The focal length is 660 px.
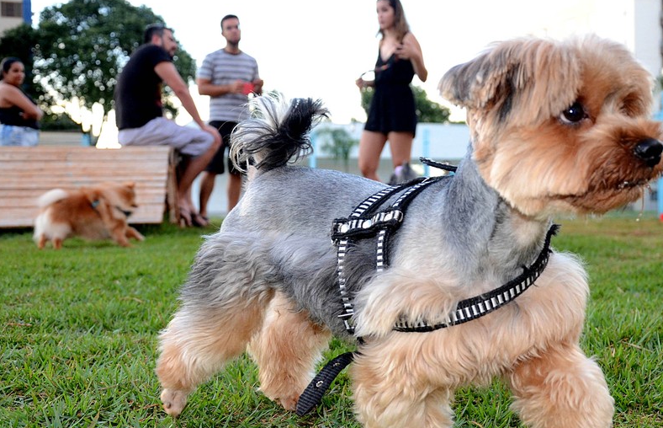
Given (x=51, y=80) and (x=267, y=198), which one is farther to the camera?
(x=51, y=80)

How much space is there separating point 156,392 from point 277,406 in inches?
25.9

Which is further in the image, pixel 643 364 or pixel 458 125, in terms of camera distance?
pixel 458 125

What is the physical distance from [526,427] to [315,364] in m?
1.38

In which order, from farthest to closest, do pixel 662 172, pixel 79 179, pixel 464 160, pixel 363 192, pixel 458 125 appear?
pixel 458 125 → pixel 79 179 → pixel 363 192 → pixel 464 160 → pixel 662 172

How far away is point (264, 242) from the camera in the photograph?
3.34m

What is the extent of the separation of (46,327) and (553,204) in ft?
12.9

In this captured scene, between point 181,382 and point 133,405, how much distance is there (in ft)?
1.20

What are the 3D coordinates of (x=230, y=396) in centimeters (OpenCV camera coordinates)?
(-55, 99, 358)

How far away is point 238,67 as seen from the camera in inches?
429

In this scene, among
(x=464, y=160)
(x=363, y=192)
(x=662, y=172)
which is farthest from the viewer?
(x=363, y=192)

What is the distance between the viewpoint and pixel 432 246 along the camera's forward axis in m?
2.58

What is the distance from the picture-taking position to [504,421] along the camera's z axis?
3.14 meters

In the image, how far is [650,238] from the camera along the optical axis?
10.6m

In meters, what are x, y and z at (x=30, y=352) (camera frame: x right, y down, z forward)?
(-1.89, 0.87, 4.18)

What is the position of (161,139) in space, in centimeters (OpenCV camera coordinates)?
(-316, -138, 1238)

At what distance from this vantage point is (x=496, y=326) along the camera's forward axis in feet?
8.09

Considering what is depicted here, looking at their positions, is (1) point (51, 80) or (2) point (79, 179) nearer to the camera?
(2) point (79, 179)

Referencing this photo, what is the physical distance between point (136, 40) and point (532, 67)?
47.8m

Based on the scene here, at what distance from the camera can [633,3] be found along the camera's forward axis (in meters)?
40.7

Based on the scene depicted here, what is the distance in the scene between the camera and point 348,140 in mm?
40890

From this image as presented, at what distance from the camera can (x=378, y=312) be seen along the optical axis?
253 centimetres

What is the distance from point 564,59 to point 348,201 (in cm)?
128
